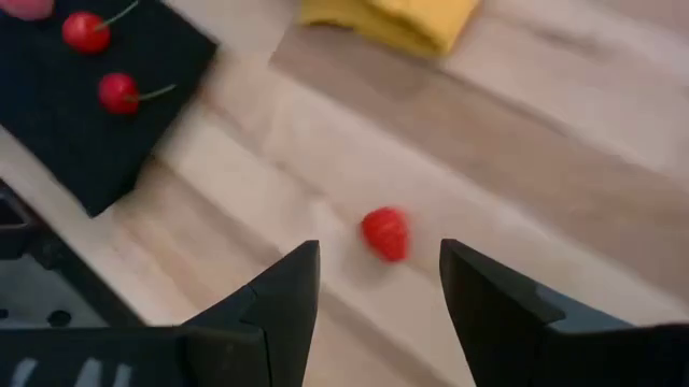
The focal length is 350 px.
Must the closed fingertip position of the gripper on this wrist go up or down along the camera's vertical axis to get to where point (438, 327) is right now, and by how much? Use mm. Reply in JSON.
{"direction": "down", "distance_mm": 49}

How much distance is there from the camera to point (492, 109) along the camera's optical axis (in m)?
0.175

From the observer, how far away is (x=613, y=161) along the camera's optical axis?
0.523ft

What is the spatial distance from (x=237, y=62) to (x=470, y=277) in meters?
0.196

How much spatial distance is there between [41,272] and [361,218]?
0.241 m

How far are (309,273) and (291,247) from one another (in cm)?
11.7

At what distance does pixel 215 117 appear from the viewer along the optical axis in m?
0.219

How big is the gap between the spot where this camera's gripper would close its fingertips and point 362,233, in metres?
0.064

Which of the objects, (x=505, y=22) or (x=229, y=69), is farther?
(x=229, y=69)

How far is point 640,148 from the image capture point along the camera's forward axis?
0.515 ft

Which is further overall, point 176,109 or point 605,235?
point 176,109

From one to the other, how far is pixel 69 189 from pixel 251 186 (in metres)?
0.124

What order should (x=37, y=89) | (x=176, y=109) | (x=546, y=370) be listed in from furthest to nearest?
(x=37, y=89) → (x=176, y=109) → (x=546, y=370)

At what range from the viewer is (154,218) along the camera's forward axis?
228mm

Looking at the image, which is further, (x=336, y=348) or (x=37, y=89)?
(x=37, y=89)

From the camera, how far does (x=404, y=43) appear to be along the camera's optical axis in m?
0.183

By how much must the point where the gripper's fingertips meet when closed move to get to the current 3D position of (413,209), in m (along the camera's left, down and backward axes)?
(-0.022, -0.011, -0.074)

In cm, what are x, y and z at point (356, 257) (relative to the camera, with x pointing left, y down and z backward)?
(-0.3, 3.4, -19.0)

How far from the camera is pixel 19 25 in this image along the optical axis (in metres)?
0.253

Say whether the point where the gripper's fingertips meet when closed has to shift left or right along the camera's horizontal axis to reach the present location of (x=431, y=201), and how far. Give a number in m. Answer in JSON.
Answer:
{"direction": "right", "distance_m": 0.031}

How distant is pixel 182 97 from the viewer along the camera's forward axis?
8.37 inches

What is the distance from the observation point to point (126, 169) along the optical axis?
0.217 m

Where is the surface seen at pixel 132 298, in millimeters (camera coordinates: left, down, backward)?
(145, 69, -230)

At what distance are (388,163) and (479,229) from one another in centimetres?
5.8

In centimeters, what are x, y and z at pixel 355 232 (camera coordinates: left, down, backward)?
(-0.2, 2.1, -19.1)

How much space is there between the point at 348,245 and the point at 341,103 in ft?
0.261

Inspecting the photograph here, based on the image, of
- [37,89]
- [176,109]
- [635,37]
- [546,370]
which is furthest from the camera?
[37,89]
